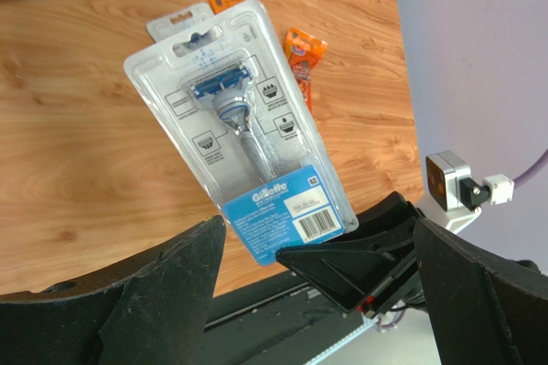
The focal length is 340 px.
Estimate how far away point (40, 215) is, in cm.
33.1
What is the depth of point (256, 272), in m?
0.50
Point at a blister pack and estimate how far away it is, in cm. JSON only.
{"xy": [212, 78], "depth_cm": 21.6}
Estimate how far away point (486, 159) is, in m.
0.82
